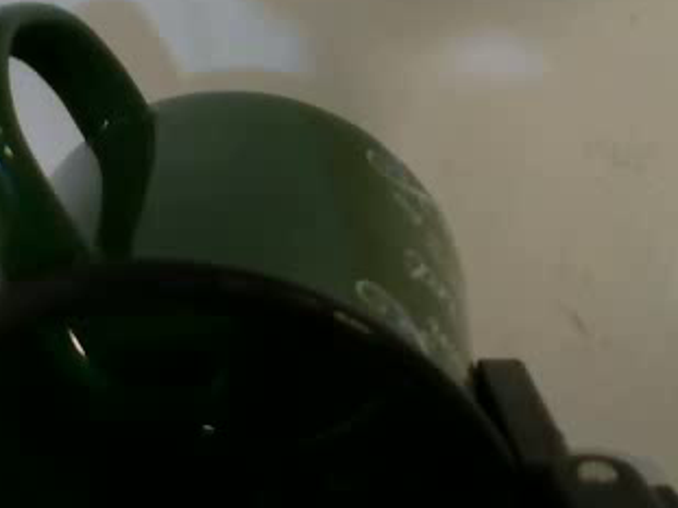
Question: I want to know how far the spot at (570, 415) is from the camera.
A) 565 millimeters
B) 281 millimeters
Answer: B)

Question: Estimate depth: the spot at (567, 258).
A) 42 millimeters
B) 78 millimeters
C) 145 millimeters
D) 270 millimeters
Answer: D)

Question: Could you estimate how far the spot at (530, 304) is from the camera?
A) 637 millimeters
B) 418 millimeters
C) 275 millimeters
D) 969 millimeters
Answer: C)

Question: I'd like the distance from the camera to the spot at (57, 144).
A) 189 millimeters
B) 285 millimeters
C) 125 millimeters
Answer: B)

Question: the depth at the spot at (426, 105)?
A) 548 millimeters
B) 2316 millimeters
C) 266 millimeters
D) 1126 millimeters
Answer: C)

